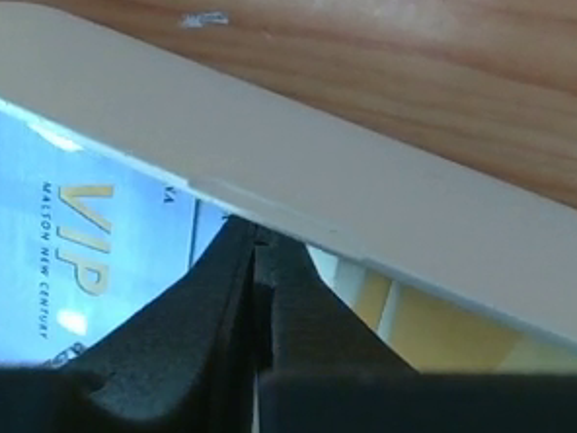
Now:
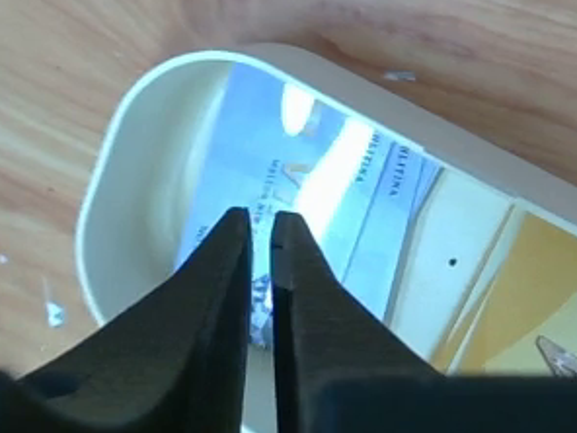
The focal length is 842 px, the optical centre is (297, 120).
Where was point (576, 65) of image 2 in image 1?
out of view
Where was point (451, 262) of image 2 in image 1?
hidden
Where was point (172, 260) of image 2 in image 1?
out of view
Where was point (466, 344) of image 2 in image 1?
hidden
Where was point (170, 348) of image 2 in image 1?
on the gripper
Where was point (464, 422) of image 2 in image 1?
on the gripper
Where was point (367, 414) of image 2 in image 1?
on the gripper
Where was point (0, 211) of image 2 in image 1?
out of view
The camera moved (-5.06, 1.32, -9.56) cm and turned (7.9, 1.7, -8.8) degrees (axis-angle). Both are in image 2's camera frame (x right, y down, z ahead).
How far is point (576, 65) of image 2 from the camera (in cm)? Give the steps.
In image 1: out of view, so can't triangulate
Estimated depth ~ 23.3 cm
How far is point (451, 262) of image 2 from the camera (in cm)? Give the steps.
In image 1: hidden, so can't triangulate
Estimated depth ~ 24.7 cm
